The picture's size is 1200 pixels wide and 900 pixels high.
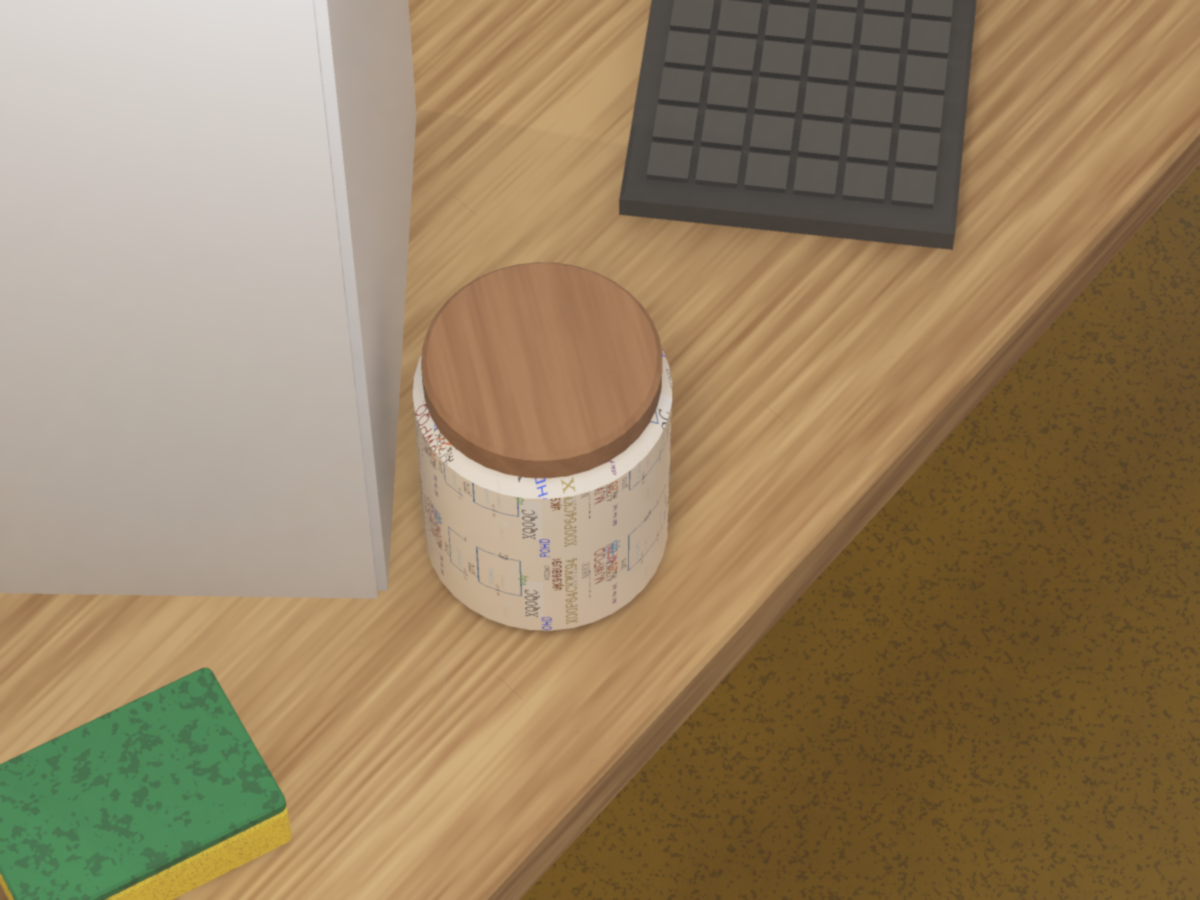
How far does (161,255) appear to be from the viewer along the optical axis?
40.59 inches

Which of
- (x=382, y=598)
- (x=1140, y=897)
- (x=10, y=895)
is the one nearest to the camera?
(x=10, y=895)

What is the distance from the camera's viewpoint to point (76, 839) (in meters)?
1.117

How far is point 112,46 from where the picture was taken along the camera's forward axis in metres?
0.948

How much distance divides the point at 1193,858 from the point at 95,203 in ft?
3.273

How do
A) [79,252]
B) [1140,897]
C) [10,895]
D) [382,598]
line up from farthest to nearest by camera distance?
[1140,897] → [382,598] → [10,895] → [79,252]

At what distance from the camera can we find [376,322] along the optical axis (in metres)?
1.134

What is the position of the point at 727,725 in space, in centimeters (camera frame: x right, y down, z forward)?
(7.2, 15.5, 187.7)

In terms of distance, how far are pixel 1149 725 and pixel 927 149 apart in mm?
669

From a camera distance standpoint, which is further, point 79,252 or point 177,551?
point 177,551

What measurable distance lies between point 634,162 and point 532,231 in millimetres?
48

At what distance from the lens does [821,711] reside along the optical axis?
1882 millimetres

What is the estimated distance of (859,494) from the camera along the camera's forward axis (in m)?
1.228

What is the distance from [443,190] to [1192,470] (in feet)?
2.598

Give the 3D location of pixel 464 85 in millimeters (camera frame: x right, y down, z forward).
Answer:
(-54, -146, 1334)

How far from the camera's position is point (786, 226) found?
1.288m

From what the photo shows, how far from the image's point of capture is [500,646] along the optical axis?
1192 millimetres

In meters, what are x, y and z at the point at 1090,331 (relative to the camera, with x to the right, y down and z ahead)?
(0.298, -0.072, 2.027)

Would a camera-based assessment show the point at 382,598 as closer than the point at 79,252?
No

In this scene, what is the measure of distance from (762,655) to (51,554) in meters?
0.780

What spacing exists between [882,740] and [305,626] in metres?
0.732

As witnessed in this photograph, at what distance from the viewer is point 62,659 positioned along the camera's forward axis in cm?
118.9
